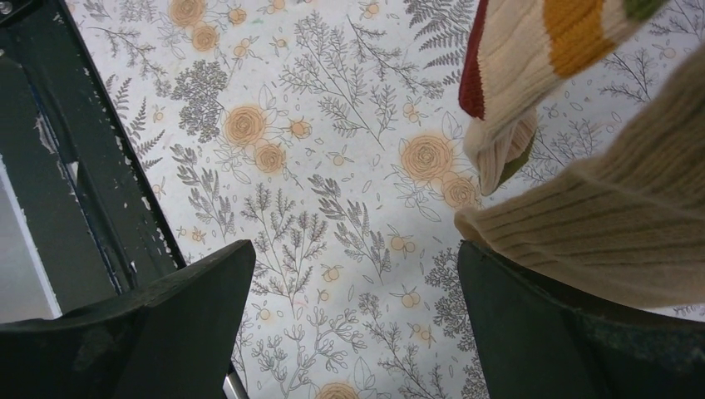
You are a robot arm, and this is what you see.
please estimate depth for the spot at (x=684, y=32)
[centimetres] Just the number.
29.6
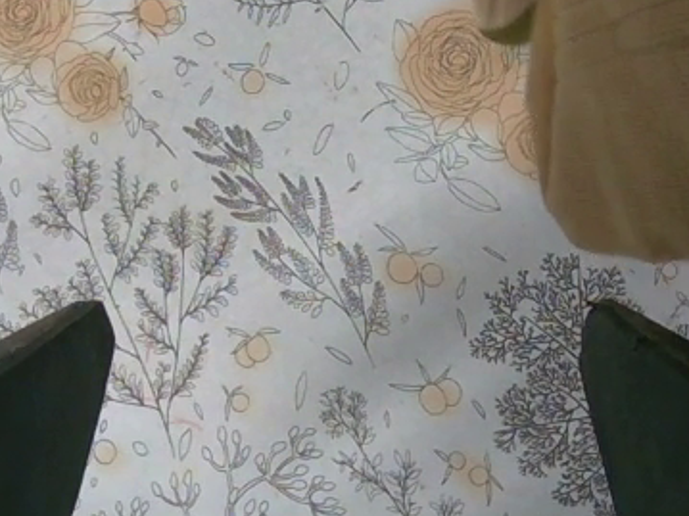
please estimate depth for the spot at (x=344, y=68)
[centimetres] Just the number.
30.6
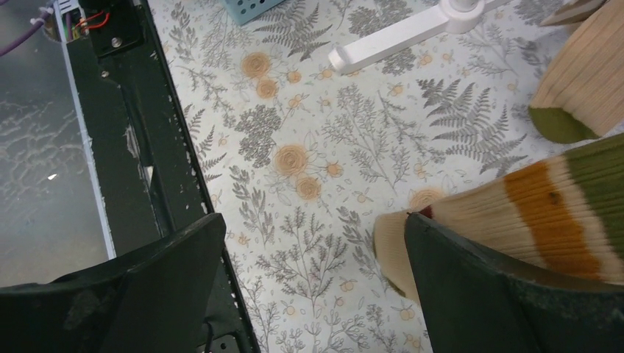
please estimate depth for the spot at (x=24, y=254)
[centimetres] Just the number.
38.8
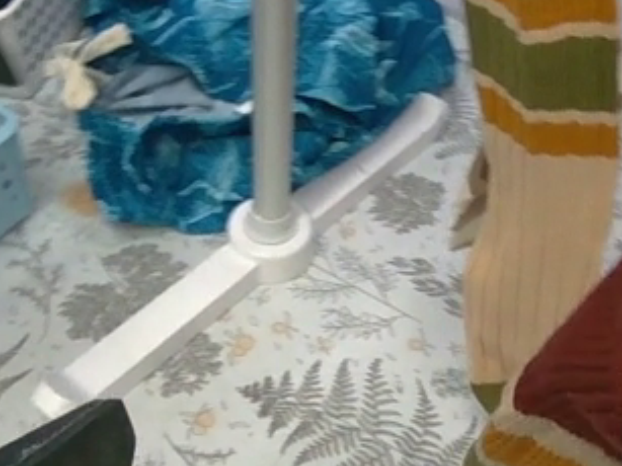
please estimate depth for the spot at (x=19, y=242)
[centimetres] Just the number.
62.6
